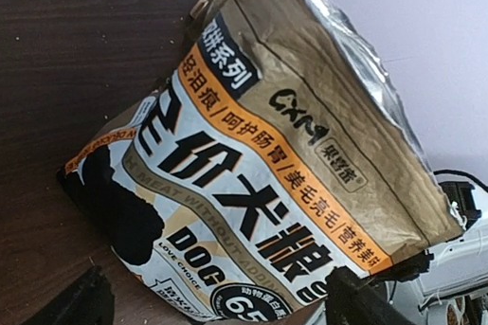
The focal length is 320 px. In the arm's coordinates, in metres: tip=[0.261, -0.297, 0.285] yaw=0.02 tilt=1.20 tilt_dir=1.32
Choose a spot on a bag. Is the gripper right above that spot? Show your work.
Bag: at (272, 169)
Where the gripper would land: (72, 309)
Error right in the picture ~ 0.057 m
Error up in the picture ~ 0.078 m
Picture right, in the arm's axes = (cos(yaw), sin(yaw)) = (cos(0.02), sin(0.02)) = (1.000, 0.020)
Picture up, in the arm's axes = (-sin(yaw), cos(yaw)) = (-0.020, 1.000)
Move = error right * picture right + error up * picture up = 0.057 * (1.000, 0.020) + 0.078 * (-0.020, 1.000) = (0.055, 0.079) m
Target = tip + move = (0.261, -0.297) + (0.055, 0.079) = (0.316, -0.218) m
Distance to move = sqrt(0.055**2 + 0.079**2) = 0.096 m
Lined up (within 0.02 m)? 0.096 >= 0.02, so no
